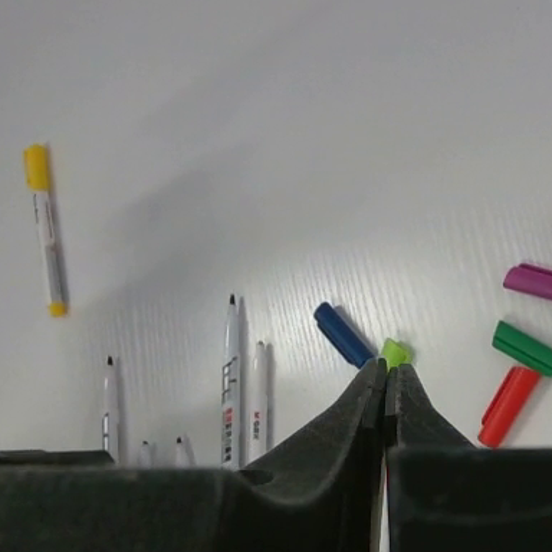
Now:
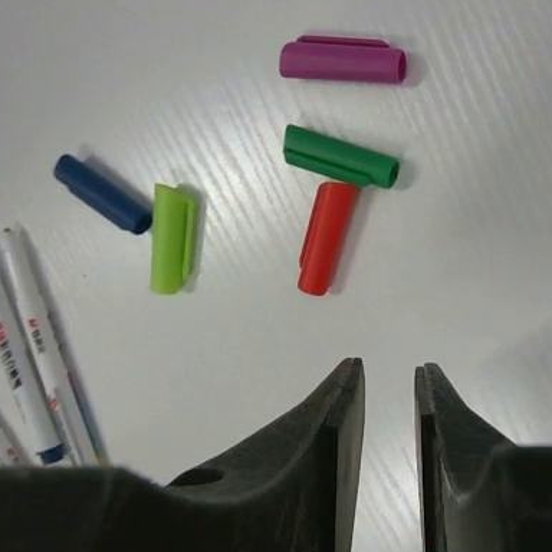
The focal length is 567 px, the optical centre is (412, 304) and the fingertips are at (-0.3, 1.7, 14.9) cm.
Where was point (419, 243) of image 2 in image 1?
out of view
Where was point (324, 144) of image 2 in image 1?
[523, 339]
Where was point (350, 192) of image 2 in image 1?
[534, 377]
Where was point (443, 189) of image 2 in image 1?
out of view
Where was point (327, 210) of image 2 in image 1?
[513, 386]
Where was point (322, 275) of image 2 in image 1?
[499, 434]
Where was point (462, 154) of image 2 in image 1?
out of view
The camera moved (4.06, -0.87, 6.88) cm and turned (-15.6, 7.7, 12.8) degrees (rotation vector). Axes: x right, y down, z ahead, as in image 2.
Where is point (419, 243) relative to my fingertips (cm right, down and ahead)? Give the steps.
In image 1: out of view, so can't triangulate
Estimated depth ≈ 19.7 cm
Right of the camera = (x − centre x) × depth / focal length = (419 − 412) × 19.7 / 567 = 0.2 cm
Down from the camera = (y − centre y) × depth / focal length = (243 − 304) × 19.7 / 567 = -2.1 cm
Offset = (right, down, depth) − fingertips = (0.2, -2.1, 19.7) − (-0.3, 1.7, 14.9) = (0.5, -3.8, 4.8) cm
If I closed now, would that point be between the fingertips? no
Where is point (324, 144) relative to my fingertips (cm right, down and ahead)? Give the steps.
In image 1: (523, 339)
Lens distortion: small
Without the rotation = (523, 339) rotated by (15.6, -7.7, -12.8) degrees = (435, 167)
Disparity in x = 435 − 324 = 111 px
Pixels from centre = 435 − 412 = 23 px
Depth = (focal length × move right − pixels from centre × move ahead) / disparity = (567 × 4.06 − 23 × 6.88) / 111 = (2302.02 − 158.24) / 111 = 2143.78 / 111 = 19.3 cm
Right of the camera = (x − centre x) × depth / focal length = (324 − 412) × 19.3 / 567 = -3.0 cm
Down from the camera = (y − centre y) × depth / focal length = (144 − 304) × 19.3 / 567 = -5.4 cm
Offset = (right, down, depth) − fingertips = (-3.0, -5.4, 19.3) − (-0.3, 1.7, 14.9) = (-2.7, -7.1, 4.4) cm
If I closed now, would that point be between the fingertips? no
